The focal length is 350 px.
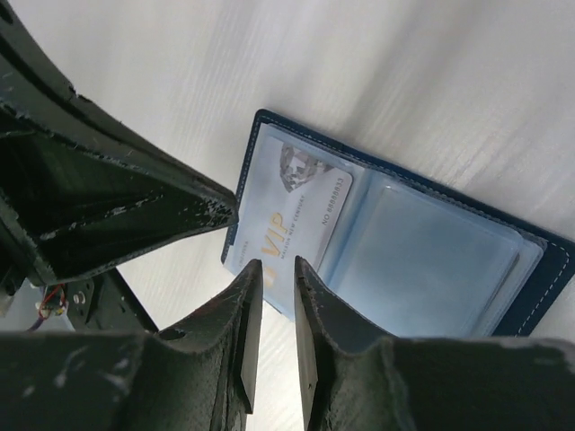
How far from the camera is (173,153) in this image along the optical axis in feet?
0.838

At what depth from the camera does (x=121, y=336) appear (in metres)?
0.034

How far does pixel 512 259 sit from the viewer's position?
0.426 feet

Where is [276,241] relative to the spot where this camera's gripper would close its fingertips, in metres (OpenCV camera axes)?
(-0.003, -0.007, 0.055)

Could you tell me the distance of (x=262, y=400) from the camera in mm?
235

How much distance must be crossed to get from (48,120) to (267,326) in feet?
0.531

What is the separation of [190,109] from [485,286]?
20.2 cm

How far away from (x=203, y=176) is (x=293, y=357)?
0.124 m

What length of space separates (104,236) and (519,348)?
154 millimetres

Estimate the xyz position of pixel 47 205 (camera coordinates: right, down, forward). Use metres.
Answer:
(-0.094, -0.005, 0.136)

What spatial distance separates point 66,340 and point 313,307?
67mm

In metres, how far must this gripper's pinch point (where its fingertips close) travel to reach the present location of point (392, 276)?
0.052

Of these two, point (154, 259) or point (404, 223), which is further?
point (154, 259)

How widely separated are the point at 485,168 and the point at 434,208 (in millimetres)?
25

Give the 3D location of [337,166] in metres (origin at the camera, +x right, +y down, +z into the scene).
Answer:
(0.024, -0.025, 0.172)

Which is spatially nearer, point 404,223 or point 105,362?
point 105,362

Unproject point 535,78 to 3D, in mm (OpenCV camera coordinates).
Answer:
(88, -50, 124)

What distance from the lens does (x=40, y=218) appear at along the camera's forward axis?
13.2 cm

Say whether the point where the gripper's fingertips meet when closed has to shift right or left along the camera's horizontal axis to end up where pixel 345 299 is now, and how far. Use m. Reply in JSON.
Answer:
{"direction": "right", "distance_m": 0.032}

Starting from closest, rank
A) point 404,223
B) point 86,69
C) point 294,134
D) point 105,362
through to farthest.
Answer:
point 105,362, point 404,223, point 294,134, point 86,69

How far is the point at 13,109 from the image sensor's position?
0.345 ft

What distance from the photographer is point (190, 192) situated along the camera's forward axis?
0.151 metres

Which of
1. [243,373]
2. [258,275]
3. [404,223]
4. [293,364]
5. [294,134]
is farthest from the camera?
[293,364]

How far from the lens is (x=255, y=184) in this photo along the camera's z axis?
20.9 centimetres

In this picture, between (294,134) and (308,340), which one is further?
(294,134)

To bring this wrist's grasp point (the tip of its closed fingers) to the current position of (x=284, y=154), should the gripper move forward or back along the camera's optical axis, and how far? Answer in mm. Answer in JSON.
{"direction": "forward", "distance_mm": 43}

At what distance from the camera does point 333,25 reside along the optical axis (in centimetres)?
16.7
